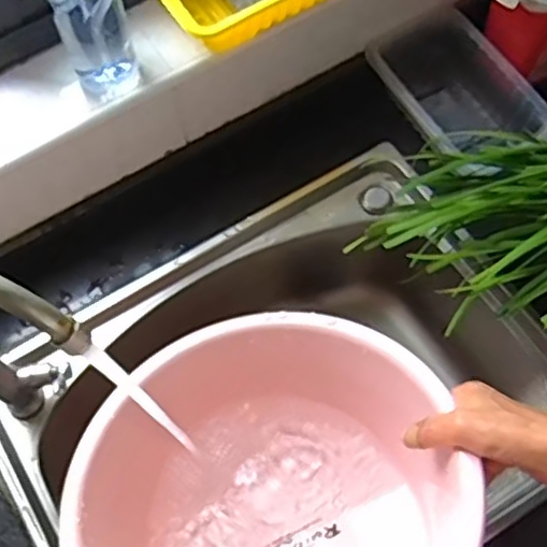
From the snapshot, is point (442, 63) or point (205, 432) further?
point (442, 63)

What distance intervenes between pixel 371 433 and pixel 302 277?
0.270 m

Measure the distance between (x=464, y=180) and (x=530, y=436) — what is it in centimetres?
30.4

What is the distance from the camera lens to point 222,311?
0.895 meters

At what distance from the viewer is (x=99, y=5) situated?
24.85 inches

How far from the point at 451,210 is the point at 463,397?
0.183 meters

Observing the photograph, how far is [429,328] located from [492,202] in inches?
10.60

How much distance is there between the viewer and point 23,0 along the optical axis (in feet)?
2.144

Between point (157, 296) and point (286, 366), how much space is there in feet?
0.567

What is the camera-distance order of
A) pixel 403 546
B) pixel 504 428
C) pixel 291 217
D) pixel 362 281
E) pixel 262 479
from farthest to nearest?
pixel 362 281 → pixel 291 217 → pixel 262 479 → pixel 403 546 → pixel 504 428

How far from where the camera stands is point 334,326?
25.95 inches

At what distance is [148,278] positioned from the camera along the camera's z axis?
76.1 centimetres

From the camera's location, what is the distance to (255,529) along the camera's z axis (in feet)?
2.213

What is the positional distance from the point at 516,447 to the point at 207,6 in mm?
514

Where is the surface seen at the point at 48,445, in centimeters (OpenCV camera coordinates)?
(-23.0, 17.6, 69.3)

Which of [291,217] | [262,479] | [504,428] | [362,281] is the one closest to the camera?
[504,428]

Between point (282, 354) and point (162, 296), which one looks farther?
point (162, 296)

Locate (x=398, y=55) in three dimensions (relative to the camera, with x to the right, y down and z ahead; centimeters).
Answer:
(14.7, -25.7, 85.1)

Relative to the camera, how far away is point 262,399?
2.436 ft

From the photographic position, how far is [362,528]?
65.5 cm

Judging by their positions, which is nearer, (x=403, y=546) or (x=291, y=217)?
(x=403, y=546)

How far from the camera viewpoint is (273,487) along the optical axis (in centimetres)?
70.1

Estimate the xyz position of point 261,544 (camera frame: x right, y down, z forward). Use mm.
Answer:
(-12, 264, 664)
